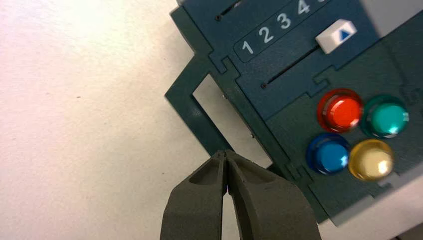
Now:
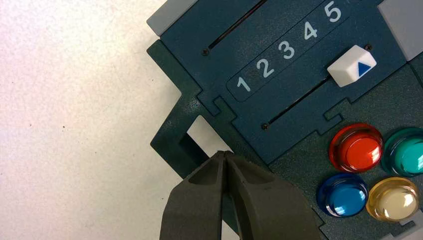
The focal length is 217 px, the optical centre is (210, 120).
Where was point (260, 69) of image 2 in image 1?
[261, 35]
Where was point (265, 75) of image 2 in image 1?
[265, 41]
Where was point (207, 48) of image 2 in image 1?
[219, 15]
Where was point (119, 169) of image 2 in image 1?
[125, 141]
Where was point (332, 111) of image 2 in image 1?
[320, 76]
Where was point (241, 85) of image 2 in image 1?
[246, 48]
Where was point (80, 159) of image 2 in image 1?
[90, 129]
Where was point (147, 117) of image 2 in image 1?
[156, 93]
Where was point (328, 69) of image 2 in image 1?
[317, 38]
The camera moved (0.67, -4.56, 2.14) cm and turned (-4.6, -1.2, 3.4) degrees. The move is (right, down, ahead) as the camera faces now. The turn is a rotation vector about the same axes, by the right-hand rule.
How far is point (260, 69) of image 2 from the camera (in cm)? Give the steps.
Match in image 1: (261, 35)
Lens distortion: small
Corrected for the turn = (261, 35) rotated by (4.6, 1.2, -3.4) degrees = (262, 11)
Disparity in y = 11 − 69 = -58 px
Pixels from centre = 11 − 120 = -109 px
Depth = (focal length × move down − pixels from centre × move ahead) / disparity = (217 × (-4.56) − (-109) × 2.14) / (-58) = (-989.52 − (-233.26)) / (-58) = -756.26 / (-58) = 13.0 cm
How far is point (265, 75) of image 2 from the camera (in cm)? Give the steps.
Match in image 1: (265, 41)
Lens distortion: small
Corrected for the turn = (265, 41) rotated by (4.6, 1.2, -3.4) degrees = (266, 17)
Disparity in y = 17 − 75 = -58 px
Pixels from centre = 17 − 120 = -103 px
Depth = (focal length × move down − pixels from centre × move ahead) / disparity = (217 × (-4.56) − (-103) × 2.14) / (-58) = (-989.52 − (-220.42)) / (-58) = -769.1 / (-58) = 13.3 cm
